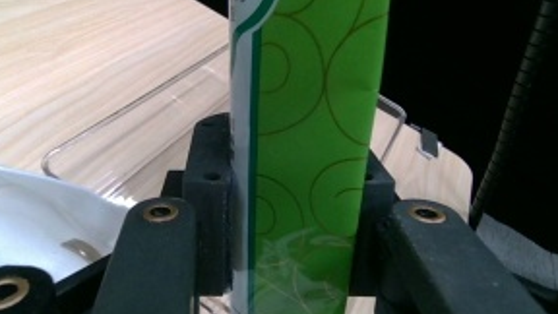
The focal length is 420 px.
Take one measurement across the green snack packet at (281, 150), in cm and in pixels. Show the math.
True size ≈ 2.3 cm
Edge pixels: (233, 150), (367, 150)
Apparent size = 367 - 233 = 134 px
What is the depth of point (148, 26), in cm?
47.7
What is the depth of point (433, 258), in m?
0.064
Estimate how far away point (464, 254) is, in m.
0.065
